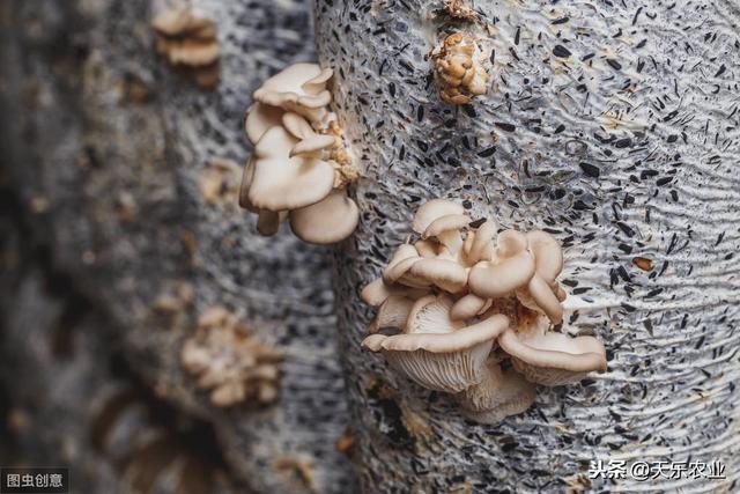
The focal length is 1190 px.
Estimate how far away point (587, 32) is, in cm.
38.5
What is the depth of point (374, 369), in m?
0.472
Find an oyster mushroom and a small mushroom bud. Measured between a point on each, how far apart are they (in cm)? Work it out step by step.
Oyster mushroom: pixel (297, 159), depth ≈ 42.8 cm
Small mushroom bud: pixel (459, 68), depth ≈ 38.8 cm
Offset in the image plane ≈ 6.1 cm
Depth offset = 42.8 - 38.8 = 4.0 cm
Straight-line distance = √(offset in the image plane² + depth offset²) = √(6.1² + 4.0²) = 7.3 cm
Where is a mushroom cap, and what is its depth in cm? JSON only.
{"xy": [442, 354], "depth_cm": 39.1}
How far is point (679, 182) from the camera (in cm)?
40.7
